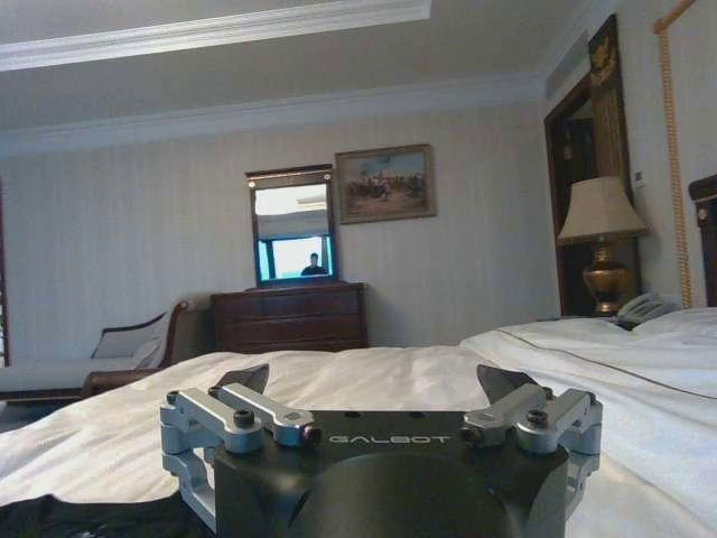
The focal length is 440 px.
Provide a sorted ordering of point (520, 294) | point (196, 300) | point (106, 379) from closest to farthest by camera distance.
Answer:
point (106, 379)
point (196, 300)
point (520, 294)

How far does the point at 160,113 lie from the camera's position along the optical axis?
3659 millimetres

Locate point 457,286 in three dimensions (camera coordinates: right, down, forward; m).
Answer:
(0.828, 0.116, 3.503)

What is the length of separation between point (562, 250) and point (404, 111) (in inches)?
65.09

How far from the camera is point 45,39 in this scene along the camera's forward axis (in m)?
2.743

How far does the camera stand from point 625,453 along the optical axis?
0.563m

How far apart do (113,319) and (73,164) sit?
1.399 meters

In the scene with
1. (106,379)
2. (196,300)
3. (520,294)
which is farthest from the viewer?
(520,294)

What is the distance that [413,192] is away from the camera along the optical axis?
3551mm

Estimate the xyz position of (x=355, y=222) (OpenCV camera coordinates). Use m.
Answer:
(0.018, -0.401, 3.581)

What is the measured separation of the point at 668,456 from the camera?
0.494 meters

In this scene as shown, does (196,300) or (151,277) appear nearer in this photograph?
(196,300)

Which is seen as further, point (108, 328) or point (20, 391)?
point (108, 328)

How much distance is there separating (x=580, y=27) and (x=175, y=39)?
2.534m

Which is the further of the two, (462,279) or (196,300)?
(462,279)

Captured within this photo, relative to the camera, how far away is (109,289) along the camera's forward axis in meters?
3.721

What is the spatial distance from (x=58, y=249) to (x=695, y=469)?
4.414 meters

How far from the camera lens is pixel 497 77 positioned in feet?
11.430

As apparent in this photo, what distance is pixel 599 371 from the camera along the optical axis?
743 millimetres

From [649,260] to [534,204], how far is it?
1.359 m

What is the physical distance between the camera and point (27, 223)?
3.789m

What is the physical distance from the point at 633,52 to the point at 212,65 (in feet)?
8.319

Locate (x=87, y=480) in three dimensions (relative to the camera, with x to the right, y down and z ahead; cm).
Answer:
(-38.7, 30.4, 63.5)
